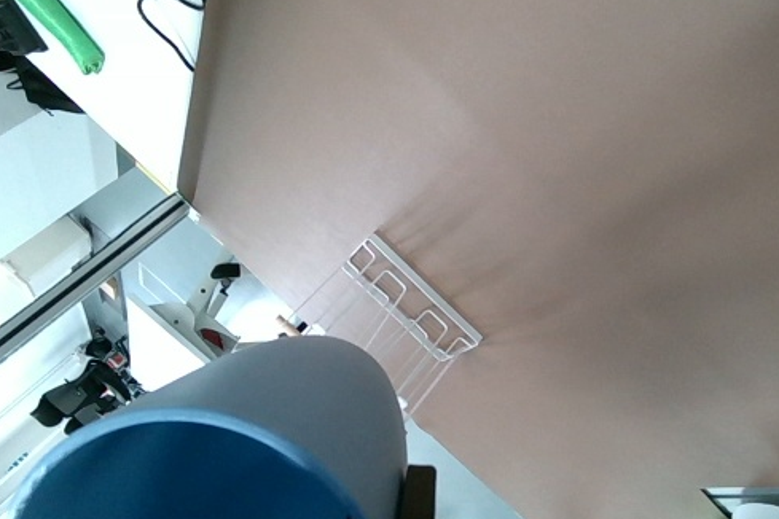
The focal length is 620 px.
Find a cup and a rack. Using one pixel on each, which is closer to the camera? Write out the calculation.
Cup: at (199, 508), depth ~ 17.3 cm
Rack: at (410, 311), depth ~ 99.8 cm
Compare the depths: 17.3 < 99.8
Closer to the camera: cup
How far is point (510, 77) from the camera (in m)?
0.571
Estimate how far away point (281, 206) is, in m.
1.019
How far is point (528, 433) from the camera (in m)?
1.058
